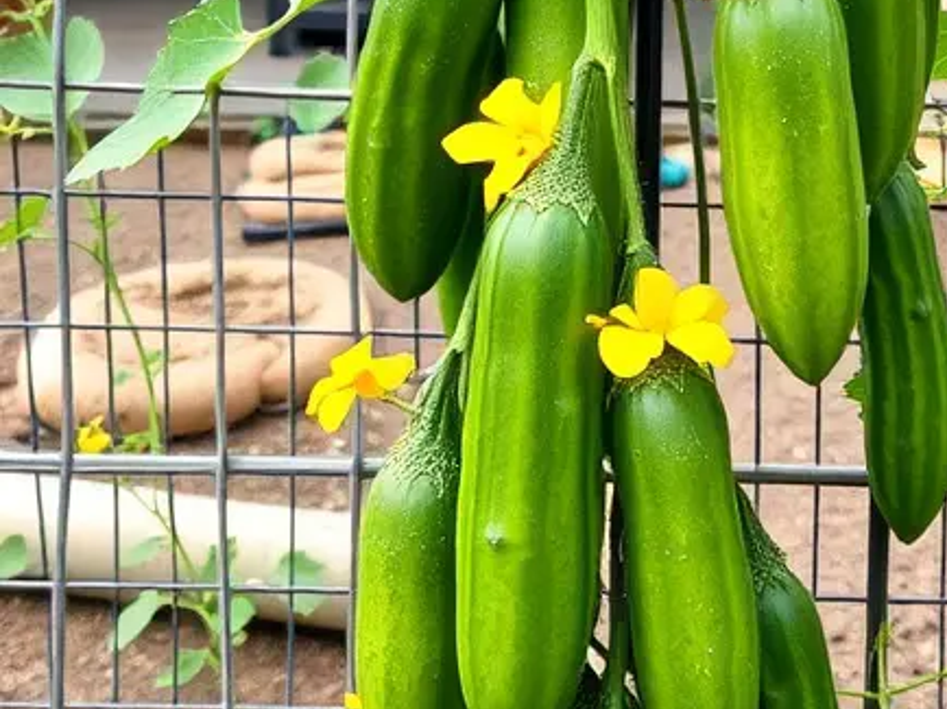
[INFO] length of the yellow flower at (662, 323) (metres): 0.031
[INFO] the yellow flower at (662, 323) camera range (metres): 0.637
[INFO] the hanging cucumber at (533, 450) compared to the cucumber at (908, 363), nearer: hanging cucumber
